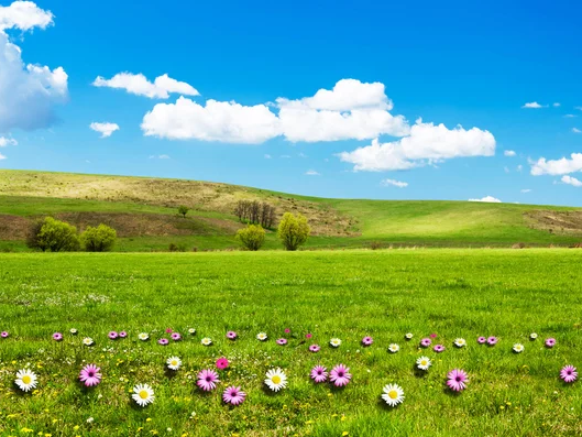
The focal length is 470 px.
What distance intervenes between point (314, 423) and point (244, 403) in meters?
1.23

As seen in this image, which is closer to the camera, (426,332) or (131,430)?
(131,430)

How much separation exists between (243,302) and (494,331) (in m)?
7.98

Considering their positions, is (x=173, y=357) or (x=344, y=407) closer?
(x=344, y=407)

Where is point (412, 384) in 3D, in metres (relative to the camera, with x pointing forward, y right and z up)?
(7.32, 1.89, -2.60)

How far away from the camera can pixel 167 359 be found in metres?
8.30

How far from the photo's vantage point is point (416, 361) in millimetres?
8179

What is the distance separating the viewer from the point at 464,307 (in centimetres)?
1393

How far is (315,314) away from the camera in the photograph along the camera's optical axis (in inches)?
514

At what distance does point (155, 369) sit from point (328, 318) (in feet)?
17.6

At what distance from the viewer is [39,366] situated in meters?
8.21

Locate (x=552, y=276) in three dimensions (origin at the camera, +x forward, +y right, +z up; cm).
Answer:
(2280, 1278, -286)

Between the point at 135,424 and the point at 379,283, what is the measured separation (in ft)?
52.3

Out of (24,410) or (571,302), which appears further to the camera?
(571,302)

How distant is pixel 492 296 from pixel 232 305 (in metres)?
8.93

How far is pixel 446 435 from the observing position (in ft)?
18.2

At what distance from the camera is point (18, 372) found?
755 cm

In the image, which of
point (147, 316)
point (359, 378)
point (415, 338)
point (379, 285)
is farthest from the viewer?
point (379, 285)

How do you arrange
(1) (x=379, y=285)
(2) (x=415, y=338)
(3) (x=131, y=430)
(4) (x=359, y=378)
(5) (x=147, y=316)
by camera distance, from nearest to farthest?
(3) (x=131, y=430)
(4) (x=359, y=378)
(2) (x=415, y=338)
(5) (x=147, y=316)
(1) (x=379, y=285)

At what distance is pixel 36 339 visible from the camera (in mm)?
10403

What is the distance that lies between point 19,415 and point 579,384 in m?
8.21

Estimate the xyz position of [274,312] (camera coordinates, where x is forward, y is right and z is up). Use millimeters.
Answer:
(13465, -471, -2684)

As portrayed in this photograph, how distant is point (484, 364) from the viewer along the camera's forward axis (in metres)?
8.28
